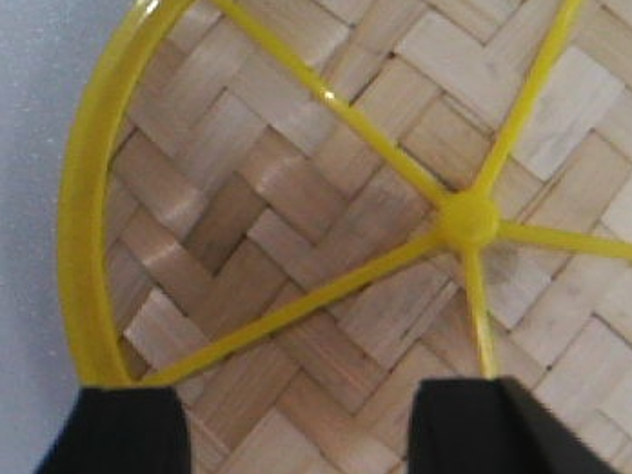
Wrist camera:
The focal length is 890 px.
What is the distance between the lid located at (473, 211) and the point at (402, 2), measured point to point? (in cm) Answer: ~6.1 cm
Say the depth of the lid located at (473, 211). (in cm) Answer: ~21.7 cm
The point at (456, 431) vs the point at (402, 2), which is nearer the lens? Answer: the point at (456, 431)
Give the 3D distance separating the point at (456, 431) and the point at (623, 131). (in cm) Answer: ~14.5 cm
